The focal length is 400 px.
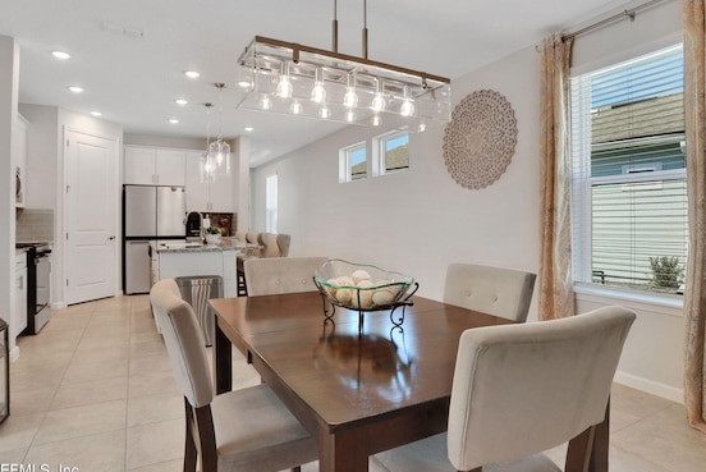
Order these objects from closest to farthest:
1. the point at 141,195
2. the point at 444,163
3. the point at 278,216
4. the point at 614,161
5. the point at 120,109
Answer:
the point at 614,161 < the point at 444,163 < the point at 120,109 < the point at 141,195 < the point at 278,216

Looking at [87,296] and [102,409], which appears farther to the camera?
[87,296]

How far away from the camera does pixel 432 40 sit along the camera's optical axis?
3170 millimetres

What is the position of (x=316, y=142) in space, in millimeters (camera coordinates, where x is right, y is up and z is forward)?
(-653, 1664, 6965)

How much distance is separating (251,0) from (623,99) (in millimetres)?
2691

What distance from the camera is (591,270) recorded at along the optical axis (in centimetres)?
305

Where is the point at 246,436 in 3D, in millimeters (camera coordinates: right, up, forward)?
(-340, -636, 1276)

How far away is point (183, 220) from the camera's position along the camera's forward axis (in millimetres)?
6506

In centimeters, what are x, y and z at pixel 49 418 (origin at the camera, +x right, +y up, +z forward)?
(-176, -105, 230)

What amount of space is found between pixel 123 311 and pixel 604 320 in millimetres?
5371

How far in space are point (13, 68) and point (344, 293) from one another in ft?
11.4

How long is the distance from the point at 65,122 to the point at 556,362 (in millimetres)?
6229

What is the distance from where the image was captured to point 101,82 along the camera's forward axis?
411cm

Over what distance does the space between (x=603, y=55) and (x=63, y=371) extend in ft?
15.1

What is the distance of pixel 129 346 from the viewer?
11.9 feet

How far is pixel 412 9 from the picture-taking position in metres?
2.70

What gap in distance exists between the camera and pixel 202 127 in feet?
20.1

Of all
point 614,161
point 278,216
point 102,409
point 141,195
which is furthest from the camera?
point 278,216

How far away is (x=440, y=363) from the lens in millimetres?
1160

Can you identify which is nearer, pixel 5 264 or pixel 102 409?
pixel 102 409

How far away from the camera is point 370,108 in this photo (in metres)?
2.11

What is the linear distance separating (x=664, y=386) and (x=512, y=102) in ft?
7.71

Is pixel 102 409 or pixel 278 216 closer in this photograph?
pixel 102 409
